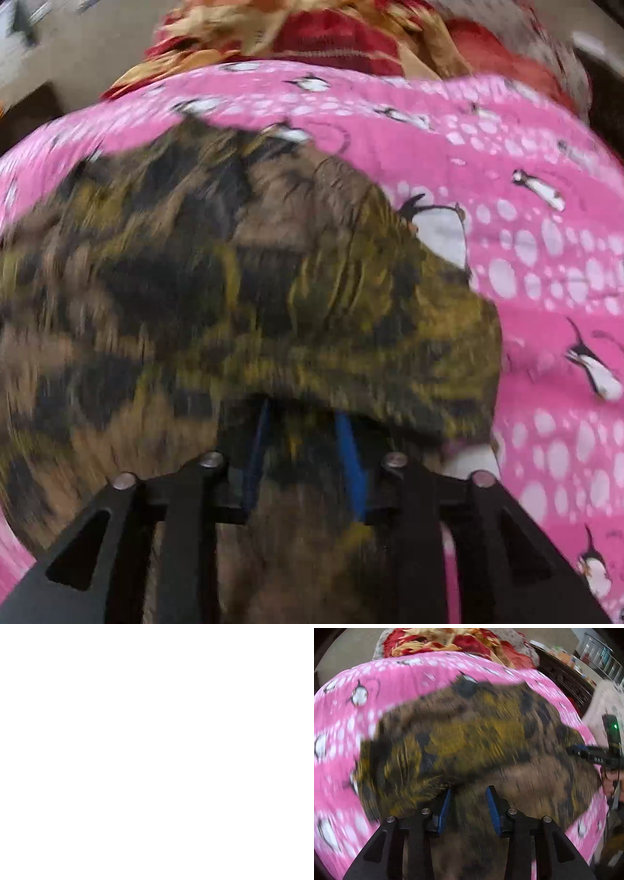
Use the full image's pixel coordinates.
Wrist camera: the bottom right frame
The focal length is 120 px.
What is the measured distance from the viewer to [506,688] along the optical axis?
0.190 metres

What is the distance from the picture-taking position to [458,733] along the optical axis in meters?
0.124

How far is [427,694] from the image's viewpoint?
14.6cm

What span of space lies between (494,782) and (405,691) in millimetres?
169

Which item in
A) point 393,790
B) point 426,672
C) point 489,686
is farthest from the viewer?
point 489,686

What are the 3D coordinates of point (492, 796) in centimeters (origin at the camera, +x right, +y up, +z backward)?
(1.9, -3.1, -9.1)

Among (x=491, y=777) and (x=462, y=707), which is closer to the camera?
(x=491, y=777)

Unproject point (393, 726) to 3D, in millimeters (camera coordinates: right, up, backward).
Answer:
(-90, 37, -116)

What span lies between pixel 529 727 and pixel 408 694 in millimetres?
190

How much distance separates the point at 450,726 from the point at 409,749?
50 mm

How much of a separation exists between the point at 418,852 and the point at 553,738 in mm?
242

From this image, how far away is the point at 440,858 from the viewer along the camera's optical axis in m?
0.073

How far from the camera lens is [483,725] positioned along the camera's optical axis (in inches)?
5.46

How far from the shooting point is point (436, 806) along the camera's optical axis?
0.078 meters

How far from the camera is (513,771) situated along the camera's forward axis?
4.87 inches

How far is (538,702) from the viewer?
0.661ft

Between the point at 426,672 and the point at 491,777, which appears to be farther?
the point at 426,672
